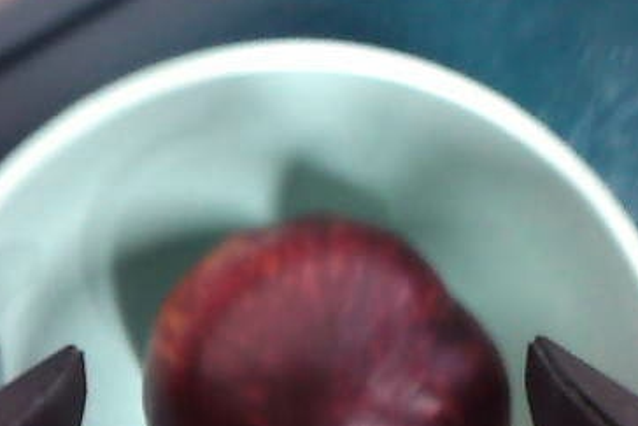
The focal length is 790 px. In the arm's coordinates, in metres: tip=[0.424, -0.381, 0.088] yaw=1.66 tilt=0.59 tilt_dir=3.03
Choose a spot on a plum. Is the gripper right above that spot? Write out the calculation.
Plum: pixel (330, 421)
Going straight down, the gripper lands at: (315, 363)
Gap right in the picture: about 0.001 m
Gap up in the picture: about -0.008 m
Picture right, in the arm's axes = (cos(yaw), sin(yaw)) = (cos(1.66), sin(1.66)) = (-0.089, 0.996)
Picture up, in the arm's axes = (-sin(yaw), cos(yaw)) = (-0.996, -0.089)
Move = gap right * picture right + gap up * picture up = 0.001 * (-0.089, 0.996) + (-0.008) * (-0.996, -0.089) = (0.008, 0.002) m
Target = tip + move = (0.424, -0.381) + (0.008, 0.002) = (0.432, -0.379) m
Distance to move = sqrt(0.008^2 + 0.002^2) = 0.008 m
Lined up (within 0.02 m)? 0.008 < 0.02, so yes
